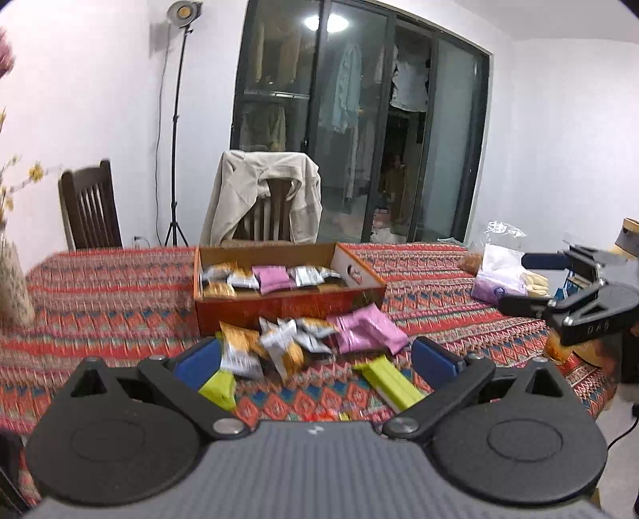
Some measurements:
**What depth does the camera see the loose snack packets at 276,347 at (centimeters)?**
~36.0 cm

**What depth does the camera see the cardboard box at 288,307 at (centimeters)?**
~45.5 cm

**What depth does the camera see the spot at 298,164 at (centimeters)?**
~136.8 cm

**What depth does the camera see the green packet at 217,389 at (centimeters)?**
~31.4 cm

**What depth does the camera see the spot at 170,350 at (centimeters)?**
~38.8 cm

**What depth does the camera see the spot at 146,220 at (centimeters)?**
~153.9 cm

